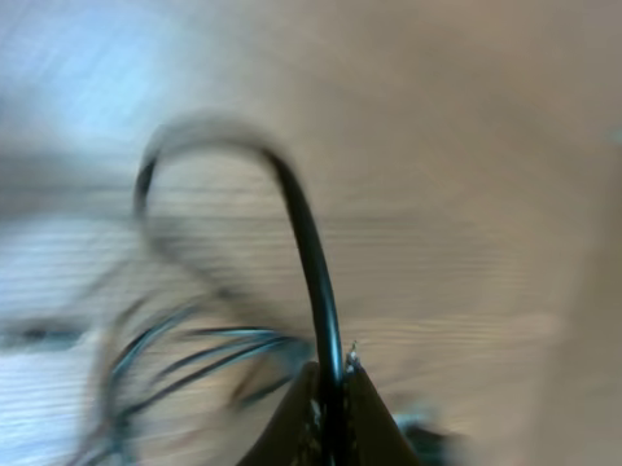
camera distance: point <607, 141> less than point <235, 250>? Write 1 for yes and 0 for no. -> 0
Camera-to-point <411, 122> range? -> The camera depth at point <411, 122> is 16.1 inches.
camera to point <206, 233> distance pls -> Looking through the camera, point <206, 233> is about 12.1 inches away.
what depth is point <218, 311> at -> Point <218, 311> appears at a camera distance of 12.9 inches.
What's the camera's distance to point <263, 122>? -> The camera depth at point <263, 122> is 12.2 inches.
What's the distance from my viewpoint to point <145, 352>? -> The estimated depth of point <145, 352> from the camera is 11.9 inches.
